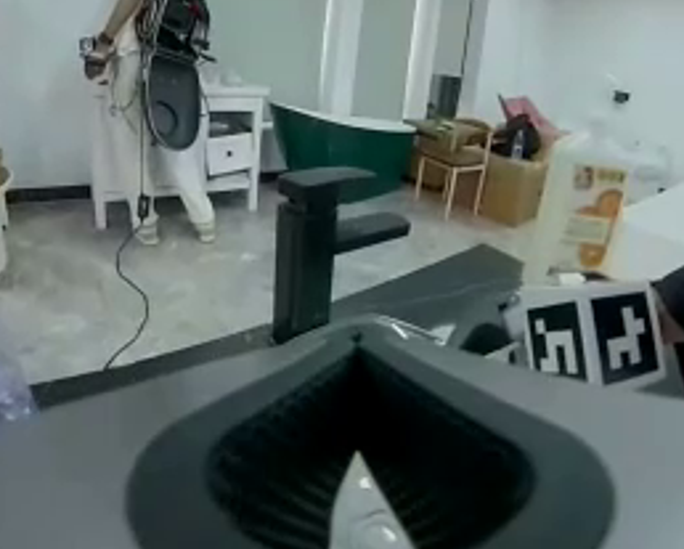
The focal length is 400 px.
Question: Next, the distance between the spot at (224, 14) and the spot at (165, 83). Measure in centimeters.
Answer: Measured point to point, the spot at (224, 14) and the spot at (165, 83) are 118.5 cm apart.

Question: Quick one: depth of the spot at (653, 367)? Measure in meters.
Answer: The depth of the spot at (653, 367) is 0.224 m.

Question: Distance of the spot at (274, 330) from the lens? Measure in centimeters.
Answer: The camera sees the spot at (274, 330) at a depth of 41.2 cm.

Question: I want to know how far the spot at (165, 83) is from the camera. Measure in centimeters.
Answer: The depth of the spot at (165, 83) is 157.4 cm.

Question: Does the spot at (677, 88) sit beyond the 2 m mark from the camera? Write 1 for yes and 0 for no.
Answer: 1

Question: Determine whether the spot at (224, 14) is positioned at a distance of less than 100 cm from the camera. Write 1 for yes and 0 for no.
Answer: 0

